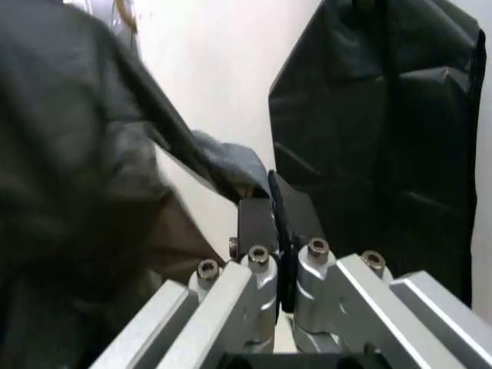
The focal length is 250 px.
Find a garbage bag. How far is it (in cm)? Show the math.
Location: (374, 98)
Edges: (274, 141), (474, 153)
Size in the image = sqrt((474 - 274)**2 + (153 - 141)**2) = 200 px
Real size ~ 27.5 cm
Distance = focal length * real size / size in the image = 250 * 27.5 / 200 = 34.4 cm
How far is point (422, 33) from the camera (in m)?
0.28
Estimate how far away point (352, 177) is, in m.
0.41
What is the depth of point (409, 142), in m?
0.32
